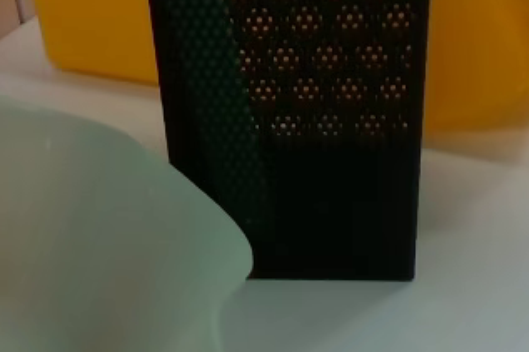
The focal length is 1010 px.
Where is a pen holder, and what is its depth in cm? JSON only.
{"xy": [297, 82], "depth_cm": 26.9}
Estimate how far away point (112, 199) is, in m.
0.272
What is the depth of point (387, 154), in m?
0.279
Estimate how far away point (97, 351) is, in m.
0.271
